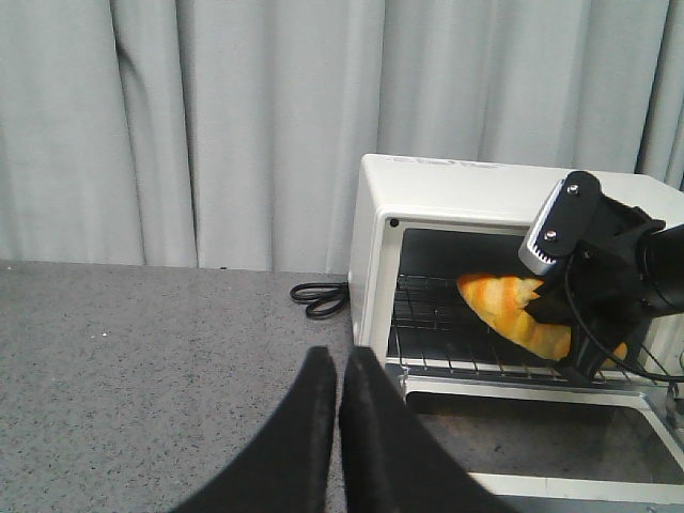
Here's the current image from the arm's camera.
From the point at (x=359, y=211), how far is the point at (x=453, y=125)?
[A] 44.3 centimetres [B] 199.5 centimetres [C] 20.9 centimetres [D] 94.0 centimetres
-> C
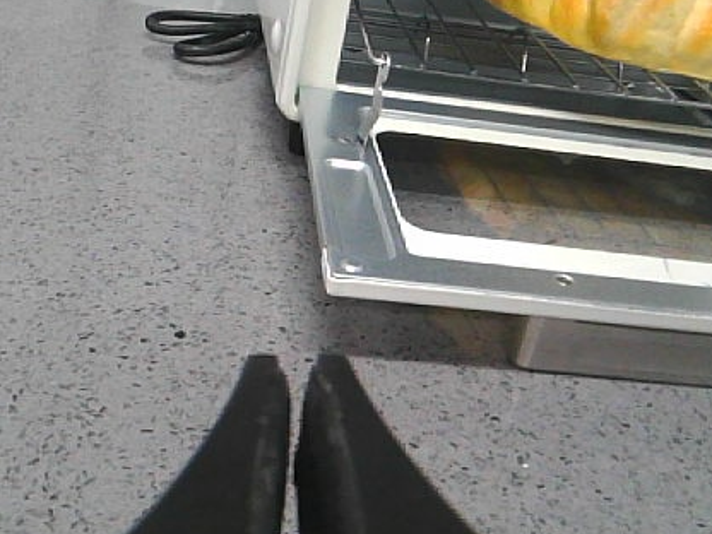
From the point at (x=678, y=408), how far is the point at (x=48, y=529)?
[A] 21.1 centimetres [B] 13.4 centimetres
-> A
